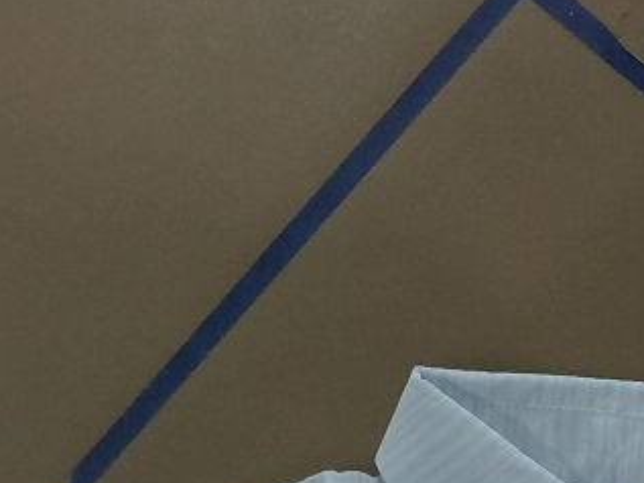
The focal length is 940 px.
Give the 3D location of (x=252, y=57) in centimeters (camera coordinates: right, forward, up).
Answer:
(-2.6, 37.0, 7.0)

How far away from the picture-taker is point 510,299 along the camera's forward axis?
1.093 ft

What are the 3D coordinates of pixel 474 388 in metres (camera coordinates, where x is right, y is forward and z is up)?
(0.054, 0.331, -0.053)

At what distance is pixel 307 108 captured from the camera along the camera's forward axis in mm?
361

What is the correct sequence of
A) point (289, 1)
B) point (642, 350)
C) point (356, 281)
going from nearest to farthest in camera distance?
point (642, 350)
point (356, 281)
point (289, 1)

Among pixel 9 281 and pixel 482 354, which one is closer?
pixel 482 354

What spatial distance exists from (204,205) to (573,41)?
0.491 ft

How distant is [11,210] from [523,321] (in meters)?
0.206

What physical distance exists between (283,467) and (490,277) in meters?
0.105

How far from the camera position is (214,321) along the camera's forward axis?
359 mm

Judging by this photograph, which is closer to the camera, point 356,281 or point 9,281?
point 356,281

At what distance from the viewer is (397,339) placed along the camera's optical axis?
1.121 ft

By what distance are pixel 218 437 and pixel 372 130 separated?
0.423 feet

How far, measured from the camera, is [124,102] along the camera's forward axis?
376mm

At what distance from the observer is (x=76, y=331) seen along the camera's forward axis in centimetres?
37.0

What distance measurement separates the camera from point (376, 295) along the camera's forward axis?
13.58 inches

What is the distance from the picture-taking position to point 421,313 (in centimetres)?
34.0

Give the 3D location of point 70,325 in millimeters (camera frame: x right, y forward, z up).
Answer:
(-96, 371, -33)

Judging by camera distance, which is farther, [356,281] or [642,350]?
[356,281]

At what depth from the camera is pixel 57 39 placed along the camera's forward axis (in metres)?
0.389

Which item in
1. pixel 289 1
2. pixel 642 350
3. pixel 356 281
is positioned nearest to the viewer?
pixel 642 350

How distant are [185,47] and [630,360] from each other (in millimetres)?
206

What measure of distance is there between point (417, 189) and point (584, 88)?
70mm
